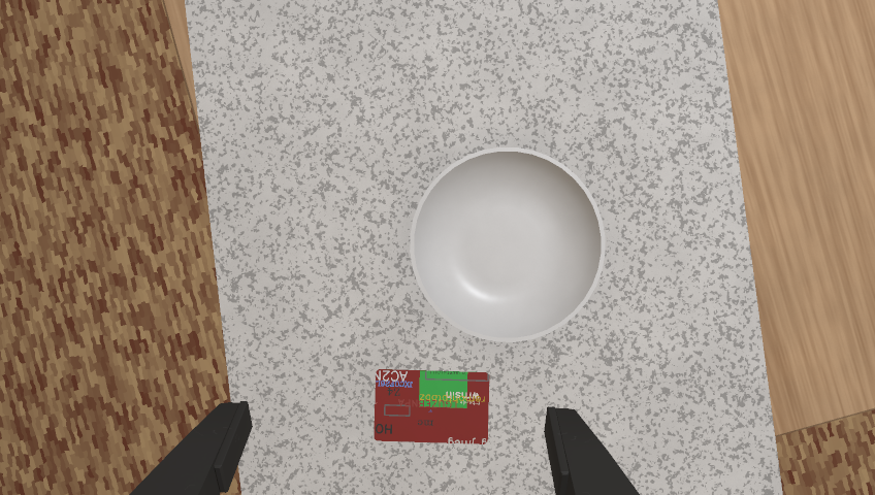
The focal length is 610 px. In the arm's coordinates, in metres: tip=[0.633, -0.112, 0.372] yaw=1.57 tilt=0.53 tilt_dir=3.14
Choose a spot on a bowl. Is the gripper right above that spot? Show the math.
Bowl: pixel (507, 244)
Going straight down, the gripper lands at: (427, 308)
Error right in the image ≈ 0.059 m
Error up in the image ≈ 0.049 m
Image right, in the arm's axes = (cos(yaw), sin(yaw)) = (cos(1.57), sin(1.57)) = (0.001, 1.000)
Image up, in the arm's axes = (-sin(yaw), cos(yaw)) = (-1.000, 0.001)
Move = error right × image right + error up × image up = 0.059 × (0.001, 1.000) + 0.049 × (-1.000, 0.001) = (-0.049, 0.059) m
New position = tip + move = (0.633, -0.112) + (-0.049, 0.059) = (0.584, -0.053) m
Distance to move = √((-0.049)² + 0.059²) = 0.077 m
Lined up (within 0.02 m)? 0.077 ≥ 0.02, so no
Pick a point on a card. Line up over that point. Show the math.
Card: pixel (431, 406)
Going straight down, the gripper lands at: (427, 308)
Error right in the image ≈ 0.004 m
Error up in the image ≈ -0.074 m
Image right, in the arm's axes = (cos(yaw), sin(yaw)) = (cos(1.57), sin(1.57)) = (0.001, 1.000)
Image up, in the arm's axes = (-sin(yaw), cos(yaw)) = (-1.000, 0.001)
Move = error right × image right + error up × image up = 0.004 × (0.001, 1.000) + (-0.074) × (-1.000, 0.001) = (0.074, 0.004) m
New position = tip + move = (0.633, -0.112) + (0.074, 0.004) = (0.707, -0.108) m
Distance to move = √(0.074² + 0.004²) = 0.074 m
Already lined up (within 0.02 m)? 0.074 ≥ 0.02, so no
